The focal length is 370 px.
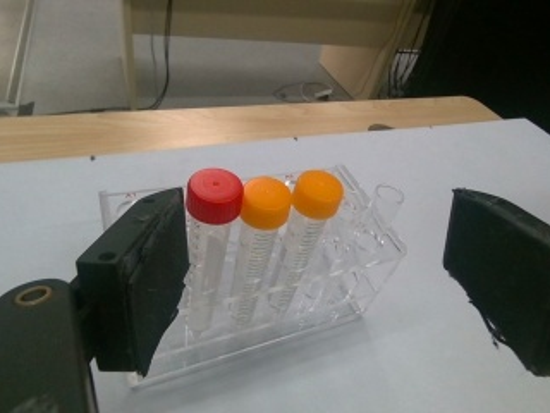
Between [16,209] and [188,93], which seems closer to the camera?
[16,209]

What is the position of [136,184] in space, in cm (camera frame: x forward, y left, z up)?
(31.2, 11.5, 1.8)

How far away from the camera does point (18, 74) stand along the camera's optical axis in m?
1.63

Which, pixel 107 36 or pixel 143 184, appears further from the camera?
pixel 107 36

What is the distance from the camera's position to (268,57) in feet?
7.39

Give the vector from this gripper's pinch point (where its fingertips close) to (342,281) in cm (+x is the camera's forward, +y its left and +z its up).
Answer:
(10.6, -2.9, -3.6)

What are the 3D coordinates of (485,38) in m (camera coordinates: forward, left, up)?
(1.206, -0.689, 0.549)

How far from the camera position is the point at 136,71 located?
178.2cm

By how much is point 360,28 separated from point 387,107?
126.4cm

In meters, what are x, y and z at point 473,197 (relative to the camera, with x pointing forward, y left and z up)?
(0.091, -0.049, 0.002)

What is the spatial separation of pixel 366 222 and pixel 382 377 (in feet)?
0.32

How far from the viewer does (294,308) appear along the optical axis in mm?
223

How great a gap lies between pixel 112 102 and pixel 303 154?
1.48m

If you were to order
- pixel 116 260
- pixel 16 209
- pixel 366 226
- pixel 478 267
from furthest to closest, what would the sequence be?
pixel 16 209, pixel 366 226, pixel 478 267, pixel 116 260

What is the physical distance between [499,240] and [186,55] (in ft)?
7.30

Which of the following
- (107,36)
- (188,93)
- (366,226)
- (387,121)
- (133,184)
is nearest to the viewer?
(366,226)

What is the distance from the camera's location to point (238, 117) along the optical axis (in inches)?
17.74

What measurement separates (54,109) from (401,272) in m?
1.62

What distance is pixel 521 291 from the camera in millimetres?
76

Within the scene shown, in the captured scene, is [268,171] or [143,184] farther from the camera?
[268,171]

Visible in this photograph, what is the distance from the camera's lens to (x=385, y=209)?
7.53 inches

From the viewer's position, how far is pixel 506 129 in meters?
0.52

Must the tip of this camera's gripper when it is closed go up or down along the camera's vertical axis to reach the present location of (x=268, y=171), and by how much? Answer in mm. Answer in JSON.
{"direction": "up", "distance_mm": 41}

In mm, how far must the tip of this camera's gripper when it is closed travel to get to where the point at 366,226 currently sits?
113

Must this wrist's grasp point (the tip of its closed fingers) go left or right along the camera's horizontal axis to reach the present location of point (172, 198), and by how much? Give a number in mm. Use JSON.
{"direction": "left", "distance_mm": 35}

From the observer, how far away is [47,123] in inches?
14.95

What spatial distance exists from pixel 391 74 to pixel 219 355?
1.84 metres
